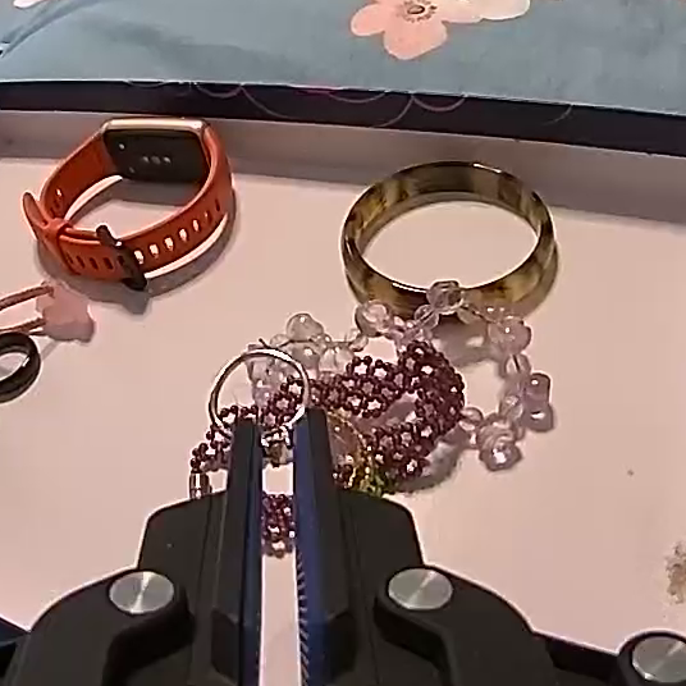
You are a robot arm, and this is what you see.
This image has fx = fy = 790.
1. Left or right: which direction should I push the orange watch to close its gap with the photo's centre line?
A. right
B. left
A. right
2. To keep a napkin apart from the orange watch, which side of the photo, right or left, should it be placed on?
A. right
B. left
A. right
